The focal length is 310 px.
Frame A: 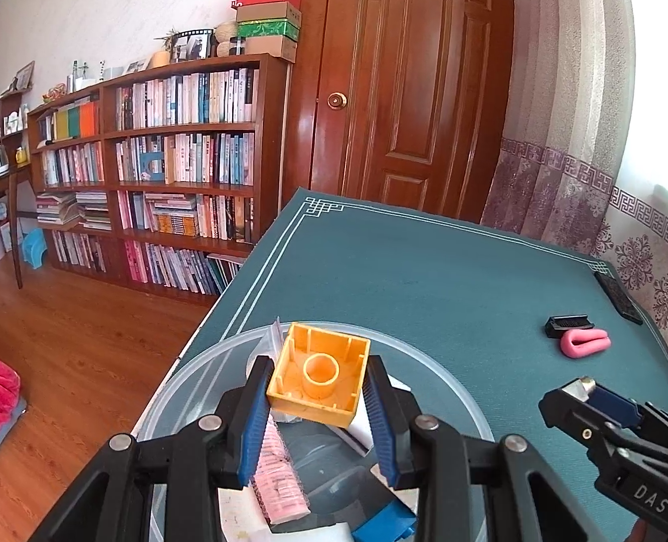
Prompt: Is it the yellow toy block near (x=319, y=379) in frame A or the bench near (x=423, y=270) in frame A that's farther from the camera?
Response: As for the yellow toy block near (x=319, y=379) in frame A and the bench near (x=423, y=270) in frame A, the farther away is the bench.

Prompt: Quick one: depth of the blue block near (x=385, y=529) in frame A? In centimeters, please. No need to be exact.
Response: The depth of the blue block near (x=385, y=529) in frame A is 11 cm.

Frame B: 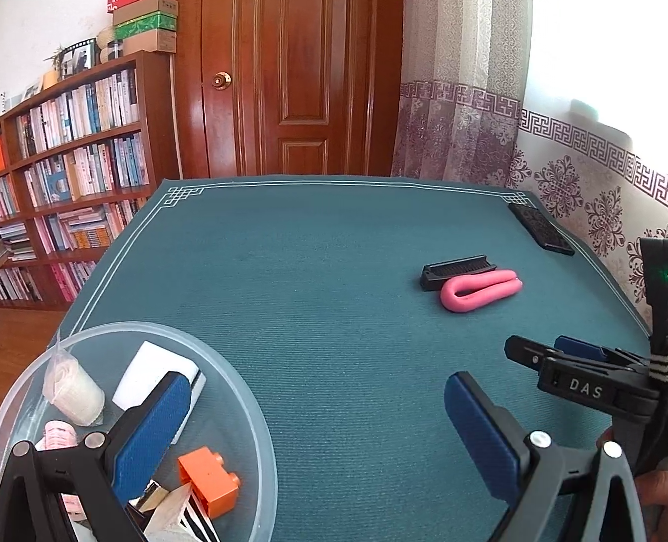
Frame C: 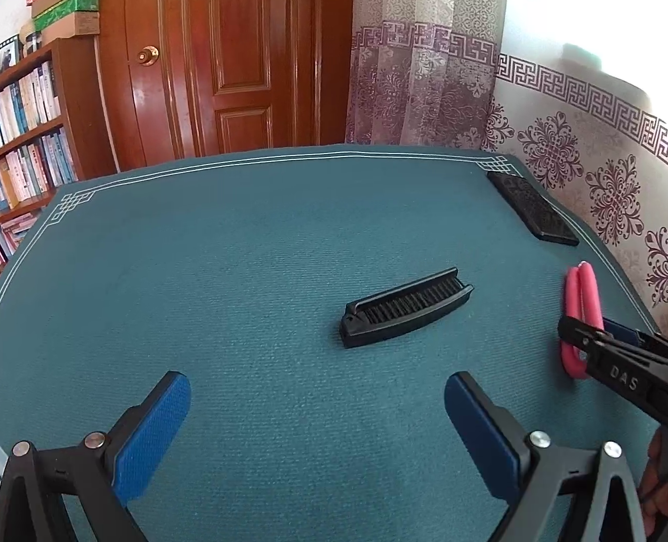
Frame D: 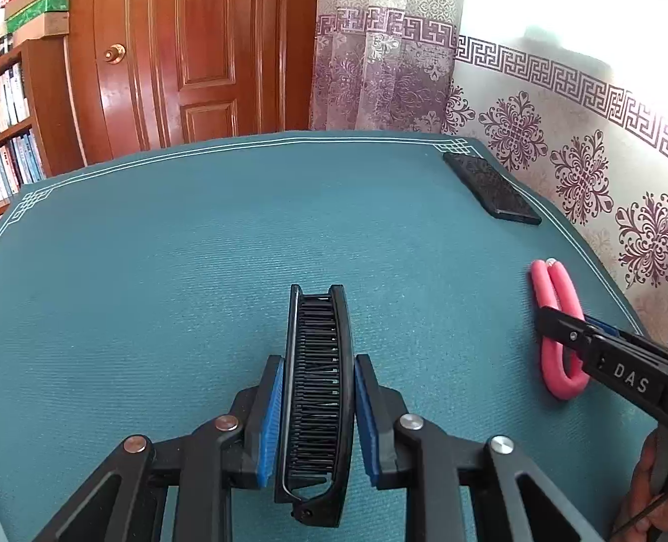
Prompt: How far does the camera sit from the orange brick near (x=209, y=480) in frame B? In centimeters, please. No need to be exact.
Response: The range from the camera to the orange brick near (x=209, y=480) in frame B is 12 cm.

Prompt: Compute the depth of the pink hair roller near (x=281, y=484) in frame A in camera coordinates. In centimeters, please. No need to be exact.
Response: The pink hair roller near (x=281, y=484) in frame A has a depth from the camera of 13 cm.

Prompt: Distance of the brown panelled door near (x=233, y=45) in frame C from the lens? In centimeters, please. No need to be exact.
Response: The brown panelled door near (x=233, y=45) in frame C sits 74 cm from the camera.

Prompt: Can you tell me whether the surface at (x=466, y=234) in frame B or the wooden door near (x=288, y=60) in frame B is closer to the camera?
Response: Of the surface at (x=466, y=234) in frame B and the wooden door near (x=288, y=60) in frame B, nearest the camera position is the surface at (x=466, y=234) in frame B.

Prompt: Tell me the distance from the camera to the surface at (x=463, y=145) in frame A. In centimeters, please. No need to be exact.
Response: The image puts the surface at (x=463, y=145) in frame A at a depth of 107 cm.

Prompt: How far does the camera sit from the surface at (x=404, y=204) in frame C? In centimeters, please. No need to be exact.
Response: The surface at (x=404, y=204) in frame C is at a depth of 31 cm.

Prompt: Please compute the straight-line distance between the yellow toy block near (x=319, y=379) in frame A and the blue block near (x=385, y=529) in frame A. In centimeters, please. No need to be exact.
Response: Measured in 3D, the distance from the yellow toy block near (x=319, y=379) in frame A to the blue block near (x=385, y=529) in frame A is 10 cm.

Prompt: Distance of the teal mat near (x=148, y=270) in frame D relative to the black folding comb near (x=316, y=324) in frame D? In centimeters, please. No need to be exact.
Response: The segment joining the black folding comb near (x=316, y=324) in frame D and the teal mat near (x=148, y=270) in frame D has a length of 15 cm.

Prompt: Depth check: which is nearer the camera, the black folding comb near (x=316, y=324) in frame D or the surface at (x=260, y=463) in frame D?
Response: Of the black folding comb near (x=316, y=324) in frame D and the surface at (x=260, y=463) in frame D, the camera is closer to the surface at (x=260, y=463) in frame D.

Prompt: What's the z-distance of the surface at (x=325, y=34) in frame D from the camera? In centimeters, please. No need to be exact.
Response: In camera coordinates, the surface at (x=325, y=34) in frame D has a depth of 47 cm.

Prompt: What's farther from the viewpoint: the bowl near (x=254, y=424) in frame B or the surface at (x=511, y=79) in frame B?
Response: Given the bowl near (x=254, y=424) in frame B and the surface at (x=511, y=79) in frame B, the farther one from the lens is the surface at (x=511, y=79) in frame B.

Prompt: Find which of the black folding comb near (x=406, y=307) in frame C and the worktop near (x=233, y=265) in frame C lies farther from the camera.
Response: Given the black folding comb near (x=406, y=307) in frame C and the worktop near (x=233, y=265) in frame C, the farther one from the lens is the worktop.

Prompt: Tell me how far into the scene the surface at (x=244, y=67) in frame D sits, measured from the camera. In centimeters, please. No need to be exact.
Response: The scene depth at the surface at (x=244, y=67) in frame D is 80 cm.

